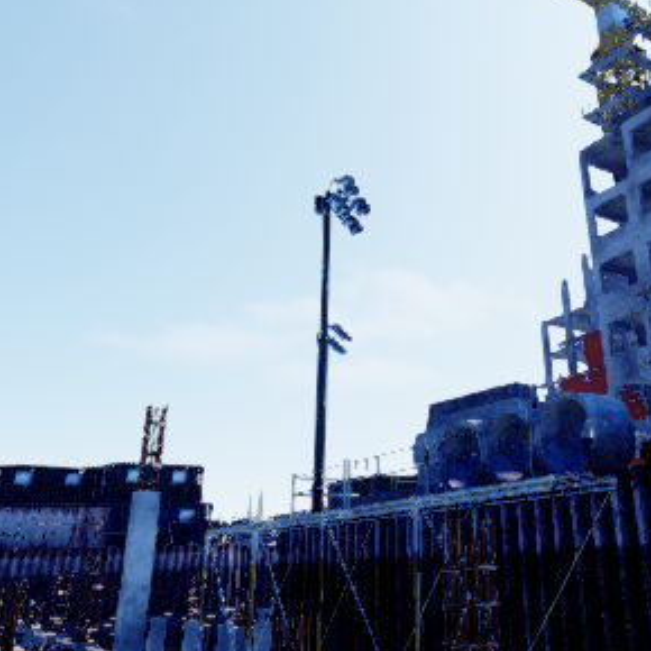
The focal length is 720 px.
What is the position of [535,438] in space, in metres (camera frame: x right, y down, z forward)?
(4.43, 2.32, 14.73)

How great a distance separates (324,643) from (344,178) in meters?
14.5

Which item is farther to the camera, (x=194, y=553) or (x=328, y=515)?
(x=194, y=553)

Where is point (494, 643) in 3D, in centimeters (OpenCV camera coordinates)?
(203, 363, 856)

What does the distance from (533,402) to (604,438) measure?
8.04 metres

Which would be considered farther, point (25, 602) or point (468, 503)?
point (25, 602)

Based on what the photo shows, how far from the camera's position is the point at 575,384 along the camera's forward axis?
242 feet

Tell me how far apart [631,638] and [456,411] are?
11.9 meters

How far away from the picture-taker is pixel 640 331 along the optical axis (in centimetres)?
4483

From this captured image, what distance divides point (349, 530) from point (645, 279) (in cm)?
2860

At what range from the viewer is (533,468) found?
1435 centimetres

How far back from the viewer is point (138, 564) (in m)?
21.7

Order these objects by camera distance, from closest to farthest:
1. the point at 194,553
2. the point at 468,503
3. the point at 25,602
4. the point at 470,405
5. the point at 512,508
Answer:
the point at 512,508 → the point at 468,503 → the point at 470,405 → the point at 25,602 → the point at 194,553

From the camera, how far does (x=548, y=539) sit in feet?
44.2

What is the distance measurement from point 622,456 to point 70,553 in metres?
37.5

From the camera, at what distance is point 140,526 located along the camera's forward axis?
2193 centimetres

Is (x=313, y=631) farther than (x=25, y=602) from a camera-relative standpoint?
No

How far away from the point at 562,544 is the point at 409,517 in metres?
5.10

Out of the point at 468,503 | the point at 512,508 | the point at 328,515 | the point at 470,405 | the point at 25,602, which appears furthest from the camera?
the point at 25,602

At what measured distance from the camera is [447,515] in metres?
16.3

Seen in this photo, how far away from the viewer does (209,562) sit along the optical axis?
47.4 metres

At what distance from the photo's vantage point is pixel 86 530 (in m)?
47.3

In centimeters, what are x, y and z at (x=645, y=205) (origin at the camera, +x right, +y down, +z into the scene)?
(2194, -817, 4547)
